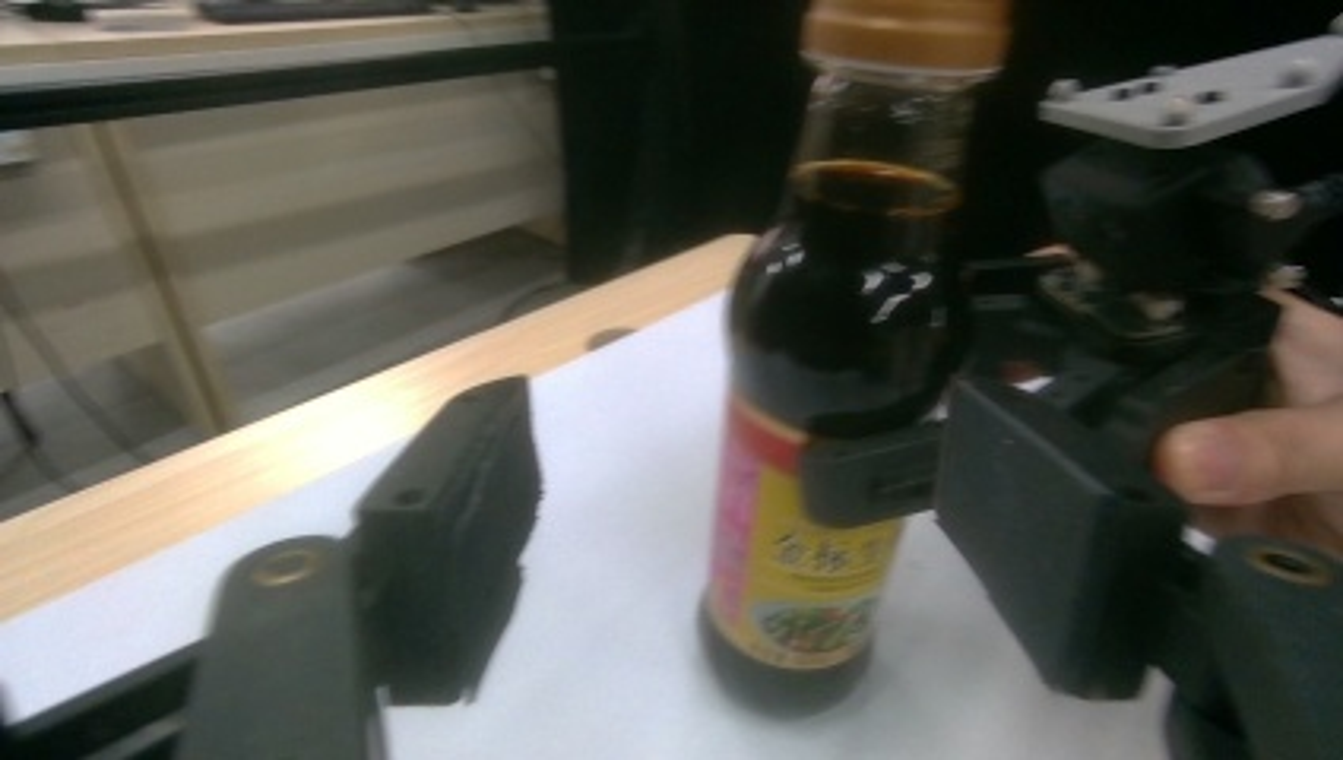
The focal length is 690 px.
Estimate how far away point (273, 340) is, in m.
1.681
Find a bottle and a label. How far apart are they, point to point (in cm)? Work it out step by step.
Bottle: pixel (847, 330), depth ≈ 16.2 cm
Label: pixel (799, 571), depth ≈ 20.0 cm
Offset in the image plane ≈ 6.8 cm
Depth offset = 20.0 - 16.2 = 3.8 cm
Distance = √(offset in the image plane² + depth offset²) = √(6.8² + 3.8²) = 7.8 cm
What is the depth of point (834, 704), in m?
0.243
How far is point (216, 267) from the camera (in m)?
1.261
